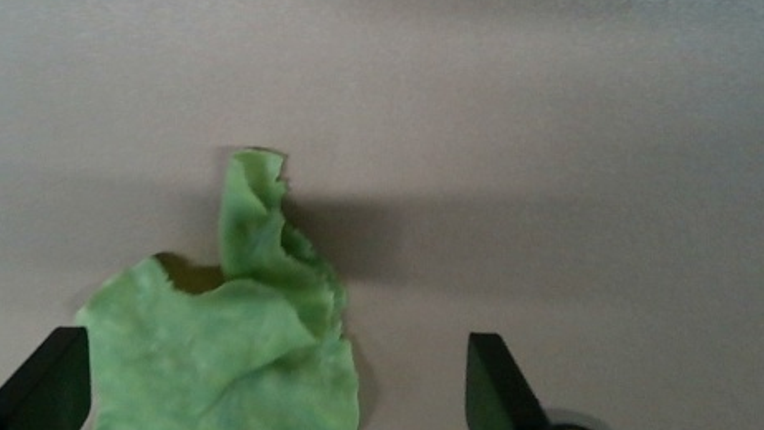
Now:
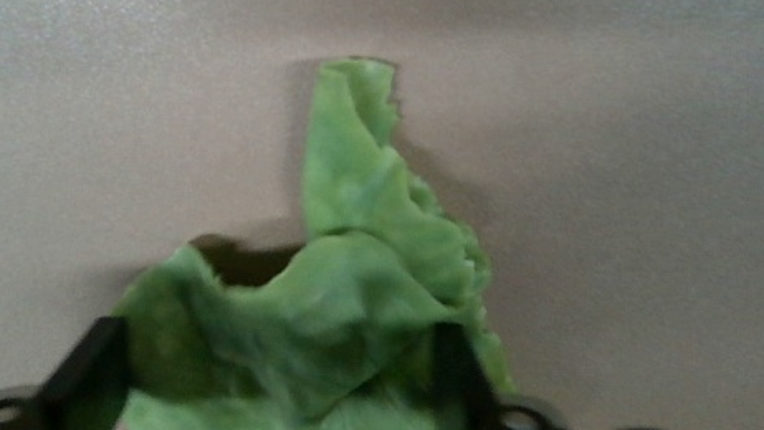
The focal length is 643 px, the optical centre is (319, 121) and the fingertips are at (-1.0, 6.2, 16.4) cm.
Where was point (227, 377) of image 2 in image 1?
[162, 354]
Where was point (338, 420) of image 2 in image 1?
[235, 394]
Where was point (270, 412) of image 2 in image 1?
[189, 381]
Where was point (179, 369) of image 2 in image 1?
[127, 344]
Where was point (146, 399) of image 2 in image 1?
[103, 361]
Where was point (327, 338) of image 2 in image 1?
[229, 344]
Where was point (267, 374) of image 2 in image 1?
[188, 357]
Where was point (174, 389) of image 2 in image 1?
[123, 357]
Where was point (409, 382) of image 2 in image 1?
[281, 370]
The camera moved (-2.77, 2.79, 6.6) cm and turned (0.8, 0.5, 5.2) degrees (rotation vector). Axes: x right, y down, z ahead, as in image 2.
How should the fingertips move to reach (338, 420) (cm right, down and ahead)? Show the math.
Same point in image 1: (235, 394)
Lens distortion: small
Corrected for the turn = (235, 394) rotated by (-0.8, -0.5, -5.2) degrees = (254, 412)
Disparity in x = 254 - 338 = -84 px
Pixels from centre = 254 - 319 = -65 px
Depth = (focal length × move right - pixels from centre × move ahead) / disparity = (643 × (-2.77) - (-65) × 6.6) / (-84) = (-1781.11 - (-429)) / (-84) = -1352.11 / (-84) = 16.1 cm
Right of the camera = (x - centre x) × depth / focal length = (338 - 319) × 16.1 / 643 = 0.5 cm
Down from the camera = (y - centre y) × depth / focal length = (420 - 121) × 16.1 / 643 = 7.5 cm
Offset = (right, down, depth) - fingertips = (0.5, 7.5, 16.1) - (-1.0, 6.2, 16.4) = (1.5, 1.3, -0.3) cm
If I closed now, would that point be between the fingertips? maybe
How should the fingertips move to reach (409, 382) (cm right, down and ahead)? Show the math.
Same point in image 1: (281, 370)
Lens distortion: small
Corrected for the turn = (281, 370) rotated by (-0.8, -0.5, -5.2) degrees = (298, 383)
Disparity in x = 298 - 409 = -111 px
Pixels from centre = 298 - 319 = -21 px
Depth = (focal length × move right - pixels from centre × move ahead) / disparity = (643 × (-2.77) - (-21) × 6.6) / (-111) = (-1781.11 - (-138.6)) / (-111) = -1642.51 / (-111) = 14.8 cm
Right of the camera = (x - centre x) × depth / focal length = (409 - 319) × 14.8 / 643 = 2.1 cm
Down from the camera = (y - centre y) × depth / focal length = (382 - 121) × 14.8 / 643 = 6.0 cm
Offset = (right, down, depth) - fingertips = (2.1, 6.0, 14.8) - (-1.0, 6.2, 16.4) = (3.1, -0.2, -1.6) cm
If I closed now, would that point be between the fingertips? maybe
